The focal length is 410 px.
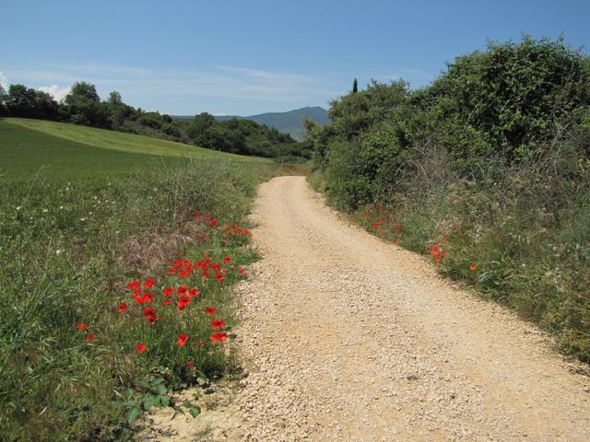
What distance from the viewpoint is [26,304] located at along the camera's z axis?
9.78 feet

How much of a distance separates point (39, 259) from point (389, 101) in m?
15.0

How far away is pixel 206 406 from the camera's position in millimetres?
3064

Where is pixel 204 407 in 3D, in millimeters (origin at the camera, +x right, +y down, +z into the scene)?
(-678, 1394, 3078)

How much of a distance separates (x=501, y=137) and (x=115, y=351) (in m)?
7.96

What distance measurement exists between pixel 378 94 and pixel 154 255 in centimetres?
1378

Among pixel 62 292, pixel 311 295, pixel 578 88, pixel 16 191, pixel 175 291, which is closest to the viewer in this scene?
pixel 62 292

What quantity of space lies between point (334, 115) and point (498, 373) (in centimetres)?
1851

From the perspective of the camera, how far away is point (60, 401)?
8.60ft

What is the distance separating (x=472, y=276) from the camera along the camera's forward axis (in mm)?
5746

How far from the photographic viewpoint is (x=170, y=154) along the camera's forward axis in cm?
4369

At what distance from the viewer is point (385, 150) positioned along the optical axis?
1116cm

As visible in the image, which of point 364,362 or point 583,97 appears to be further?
point 583,97

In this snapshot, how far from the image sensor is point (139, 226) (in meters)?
7.92

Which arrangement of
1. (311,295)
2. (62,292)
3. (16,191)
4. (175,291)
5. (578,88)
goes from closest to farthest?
(62,292), (175,291), (311,295), (578,88), (16,191)

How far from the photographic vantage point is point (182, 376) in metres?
3.39

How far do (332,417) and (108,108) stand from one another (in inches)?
3016

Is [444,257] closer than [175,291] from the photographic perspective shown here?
No

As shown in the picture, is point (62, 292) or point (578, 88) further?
point (578, 88)

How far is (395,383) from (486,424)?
0.73m

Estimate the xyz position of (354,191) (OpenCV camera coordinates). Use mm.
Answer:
(1720, -840, 11930)

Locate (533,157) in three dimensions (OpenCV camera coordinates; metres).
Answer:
(4.38, -1.16, 7.58)

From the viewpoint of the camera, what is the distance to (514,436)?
2.83 meters
